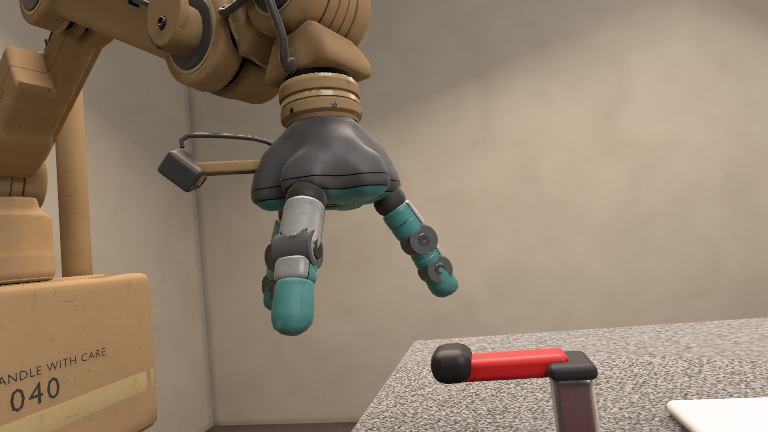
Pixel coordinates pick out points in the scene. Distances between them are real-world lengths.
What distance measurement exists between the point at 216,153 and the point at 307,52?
270.0cm

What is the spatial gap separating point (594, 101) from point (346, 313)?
1.775 metres

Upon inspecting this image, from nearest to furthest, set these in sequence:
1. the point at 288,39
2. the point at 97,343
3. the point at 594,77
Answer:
1. the point at 288,39
2. the point at 97,343
3. the point at 594,77

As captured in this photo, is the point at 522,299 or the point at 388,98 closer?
the point at 522,299

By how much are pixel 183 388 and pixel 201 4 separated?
2606 millimetres

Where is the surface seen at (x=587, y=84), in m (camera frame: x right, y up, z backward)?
(1.072, 0.693, -2.316)

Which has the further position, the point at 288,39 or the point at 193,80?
the point at 193,80

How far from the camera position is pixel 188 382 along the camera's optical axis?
8.273 feet

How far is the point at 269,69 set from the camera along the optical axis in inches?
12.61

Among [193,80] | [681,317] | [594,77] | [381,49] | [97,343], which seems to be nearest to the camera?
[193,80]

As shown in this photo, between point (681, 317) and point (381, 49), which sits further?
point (381, 49)

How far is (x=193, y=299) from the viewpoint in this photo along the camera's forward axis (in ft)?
8.711

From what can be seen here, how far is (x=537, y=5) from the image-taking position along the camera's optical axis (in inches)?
94.31

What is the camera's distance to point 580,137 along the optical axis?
230.9 centimetres

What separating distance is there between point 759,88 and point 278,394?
9.866ft

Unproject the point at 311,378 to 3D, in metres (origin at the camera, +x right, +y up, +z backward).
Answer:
(-0.423, -0.948, -2.565)

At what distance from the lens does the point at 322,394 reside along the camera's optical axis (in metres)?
2.545

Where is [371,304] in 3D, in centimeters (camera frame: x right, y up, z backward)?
(-7.1, -50.5, -250.9)

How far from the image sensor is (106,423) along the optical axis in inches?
28.02

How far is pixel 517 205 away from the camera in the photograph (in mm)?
2361

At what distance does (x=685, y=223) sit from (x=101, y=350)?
244.6 cm

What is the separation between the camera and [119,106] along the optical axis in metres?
2.282

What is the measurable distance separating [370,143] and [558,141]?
224.9 centimetres
